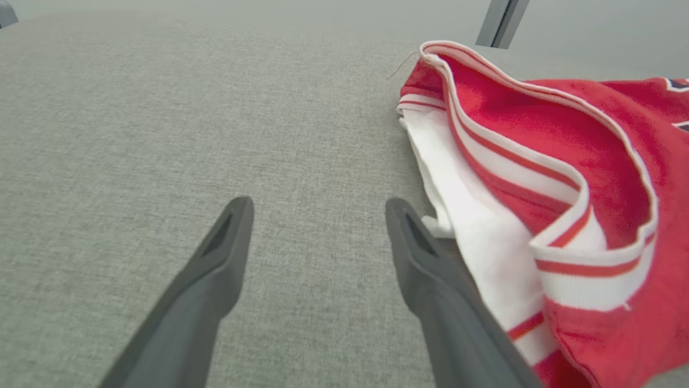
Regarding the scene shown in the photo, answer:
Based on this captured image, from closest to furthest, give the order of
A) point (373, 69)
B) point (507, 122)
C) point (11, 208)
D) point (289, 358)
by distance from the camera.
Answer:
point (289, 358)
point (11, 208)
point (507, 122)
point (373, 69)

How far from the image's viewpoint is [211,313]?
77mm

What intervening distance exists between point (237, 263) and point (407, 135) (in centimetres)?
16.0

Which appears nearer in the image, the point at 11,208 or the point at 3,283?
the point at 3,283

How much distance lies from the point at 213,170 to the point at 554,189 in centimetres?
16.7

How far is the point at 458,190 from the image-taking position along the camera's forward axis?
0.180 meters

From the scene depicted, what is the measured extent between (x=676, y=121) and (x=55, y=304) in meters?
0.340

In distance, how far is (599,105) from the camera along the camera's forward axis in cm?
20.1

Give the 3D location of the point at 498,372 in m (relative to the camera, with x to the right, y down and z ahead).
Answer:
(0.026, 0.030, 0.060)

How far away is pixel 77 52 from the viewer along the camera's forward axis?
0.899ft

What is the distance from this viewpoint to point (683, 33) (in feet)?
2.008

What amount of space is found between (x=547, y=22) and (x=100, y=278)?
2.493 feet

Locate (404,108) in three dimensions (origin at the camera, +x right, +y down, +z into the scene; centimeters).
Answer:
(3.8, -5.5, 22.6)

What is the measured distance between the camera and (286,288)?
0.477 feet

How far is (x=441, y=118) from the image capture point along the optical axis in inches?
8.70

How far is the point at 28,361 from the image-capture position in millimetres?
118

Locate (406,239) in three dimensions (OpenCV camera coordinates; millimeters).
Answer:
(15, 11, 89)

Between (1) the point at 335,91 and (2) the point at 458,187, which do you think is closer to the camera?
(2) the point at 458,187

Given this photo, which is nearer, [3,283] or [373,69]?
[3,283]

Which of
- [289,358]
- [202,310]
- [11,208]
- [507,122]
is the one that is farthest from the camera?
[507,122]

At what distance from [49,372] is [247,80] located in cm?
20.4

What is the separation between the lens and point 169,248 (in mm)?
152

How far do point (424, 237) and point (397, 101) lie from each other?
0.179 metres
